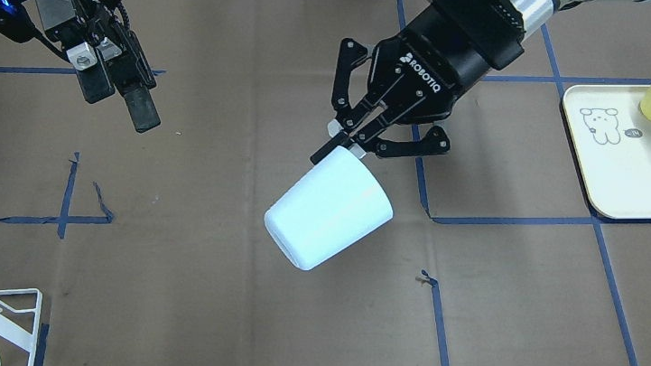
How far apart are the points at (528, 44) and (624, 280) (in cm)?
39.7
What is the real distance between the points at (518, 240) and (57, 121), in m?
0.674
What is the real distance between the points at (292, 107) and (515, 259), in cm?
37.8
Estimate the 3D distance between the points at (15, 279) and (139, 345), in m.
0.183
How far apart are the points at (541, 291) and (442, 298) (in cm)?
13.4
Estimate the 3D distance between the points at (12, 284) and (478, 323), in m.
0.593
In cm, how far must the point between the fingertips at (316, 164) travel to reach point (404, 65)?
10.9
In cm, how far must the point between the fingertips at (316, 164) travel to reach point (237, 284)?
34.4
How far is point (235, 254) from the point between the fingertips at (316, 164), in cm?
34.8
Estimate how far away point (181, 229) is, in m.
0.838
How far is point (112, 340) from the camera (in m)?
0.769
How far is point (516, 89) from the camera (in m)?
0.984
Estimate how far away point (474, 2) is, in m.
0.441
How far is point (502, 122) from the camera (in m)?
0.949
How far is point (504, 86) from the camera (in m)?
0.987
